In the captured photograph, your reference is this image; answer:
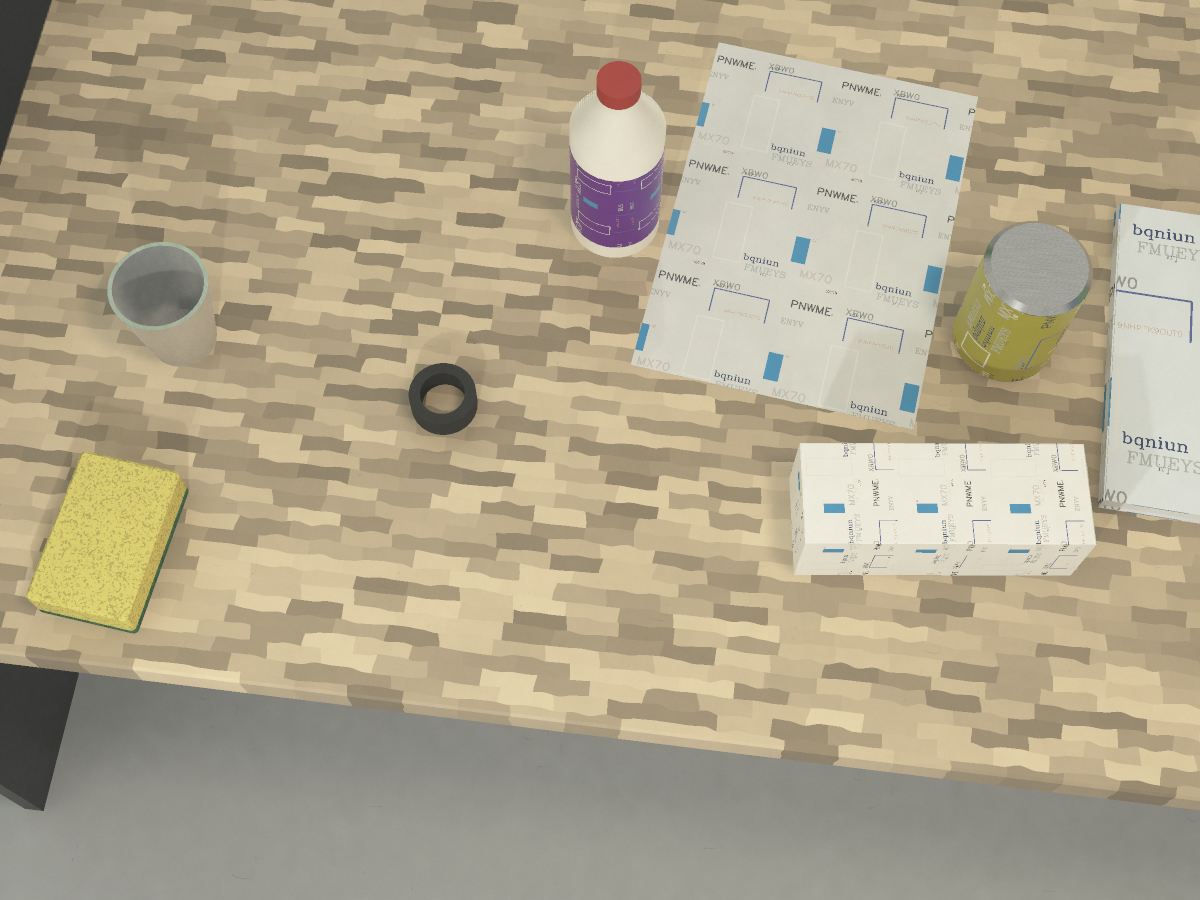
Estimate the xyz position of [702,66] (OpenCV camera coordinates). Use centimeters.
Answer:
(8.2, -30.6, 129.7)

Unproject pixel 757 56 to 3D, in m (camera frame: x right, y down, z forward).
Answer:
(0.126, -0.314, 1.300)

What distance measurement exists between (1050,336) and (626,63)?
1.135 ft

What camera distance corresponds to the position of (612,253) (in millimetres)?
1221

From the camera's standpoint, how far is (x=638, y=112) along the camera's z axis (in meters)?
1.10

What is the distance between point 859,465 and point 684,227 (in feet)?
0.84

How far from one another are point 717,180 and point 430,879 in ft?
2.62

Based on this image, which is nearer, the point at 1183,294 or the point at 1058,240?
the point at 1058,240

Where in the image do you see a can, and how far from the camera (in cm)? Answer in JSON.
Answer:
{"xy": [1022, 300], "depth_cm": 109.0}

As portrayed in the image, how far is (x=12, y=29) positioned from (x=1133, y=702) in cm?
104.9

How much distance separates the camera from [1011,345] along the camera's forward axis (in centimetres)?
113.3

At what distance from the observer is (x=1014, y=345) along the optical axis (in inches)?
44.58

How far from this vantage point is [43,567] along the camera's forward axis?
1.09 metres

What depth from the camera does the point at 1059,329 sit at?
1.12 meters

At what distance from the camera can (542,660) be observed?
3.621ft

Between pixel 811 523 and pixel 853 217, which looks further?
pixel 853 217

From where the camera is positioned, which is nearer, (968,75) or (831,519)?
(831,519)

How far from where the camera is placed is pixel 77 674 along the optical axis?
172.7cm
